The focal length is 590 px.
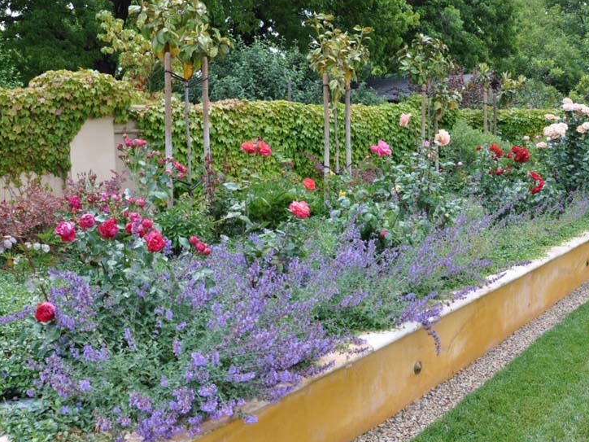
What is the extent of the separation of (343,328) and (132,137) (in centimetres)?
480

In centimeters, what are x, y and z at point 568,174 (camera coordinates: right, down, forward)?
(328, -55, 688)

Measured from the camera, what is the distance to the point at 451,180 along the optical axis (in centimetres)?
655

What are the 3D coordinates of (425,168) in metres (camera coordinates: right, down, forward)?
(1.09, -0.43, 4.89)

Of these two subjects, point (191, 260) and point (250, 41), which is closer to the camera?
point (191, 260)

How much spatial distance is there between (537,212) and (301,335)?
395 cm

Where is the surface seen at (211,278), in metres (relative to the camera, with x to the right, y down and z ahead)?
(-0.35, 0.25, 2.58)

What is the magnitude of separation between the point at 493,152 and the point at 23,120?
4814mm

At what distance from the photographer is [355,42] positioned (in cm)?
711

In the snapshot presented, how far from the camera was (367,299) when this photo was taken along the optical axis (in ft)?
10.0

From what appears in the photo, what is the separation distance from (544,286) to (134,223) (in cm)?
344

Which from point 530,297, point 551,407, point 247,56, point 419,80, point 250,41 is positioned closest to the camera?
point 551,407

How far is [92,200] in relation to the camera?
15.0 feet

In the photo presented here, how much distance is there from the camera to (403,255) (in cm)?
356

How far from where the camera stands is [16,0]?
1309 centimetres

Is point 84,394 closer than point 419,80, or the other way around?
point 84,394

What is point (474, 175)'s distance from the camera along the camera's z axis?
19.3 feet

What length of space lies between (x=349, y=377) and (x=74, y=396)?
114 centimetres

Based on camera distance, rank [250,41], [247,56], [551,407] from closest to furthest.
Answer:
1. [551,407]
2. [247,56]
3. [250,41]

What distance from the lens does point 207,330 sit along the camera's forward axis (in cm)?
234

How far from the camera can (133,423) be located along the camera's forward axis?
2006 mm

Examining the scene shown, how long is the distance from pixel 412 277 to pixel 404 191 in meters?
1.38
